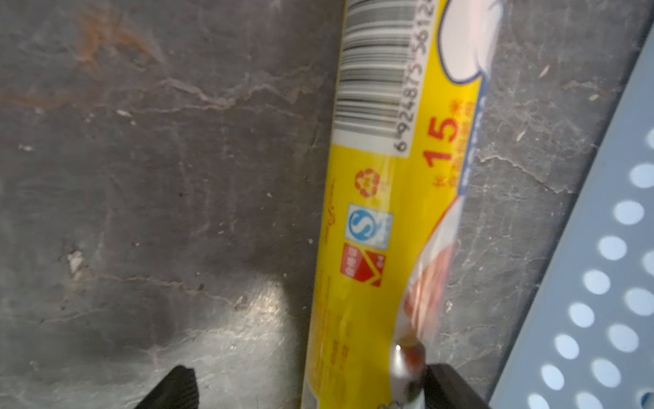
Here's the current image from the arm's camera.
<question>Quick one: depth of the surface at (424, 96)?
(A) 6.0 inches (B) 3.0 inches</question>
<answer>B</answer>
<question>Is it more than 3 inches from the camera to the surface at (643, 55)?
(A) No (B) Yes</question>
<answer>B</answer>
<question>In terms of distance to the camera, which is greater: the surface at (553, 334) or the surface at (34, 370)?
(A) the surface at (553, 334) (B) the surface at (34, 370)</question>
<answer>A</answer>
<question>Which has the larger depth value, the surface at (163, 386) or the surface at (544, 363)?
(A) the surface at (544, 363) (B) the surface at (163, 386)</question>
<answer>A</answer>
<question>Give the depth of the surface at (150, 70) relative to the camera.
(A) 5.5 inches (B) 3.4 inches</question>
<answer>B</answer>
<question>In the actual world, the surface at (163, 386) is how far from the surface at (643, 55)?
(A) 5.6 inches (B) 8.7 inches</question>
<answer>B</answer>
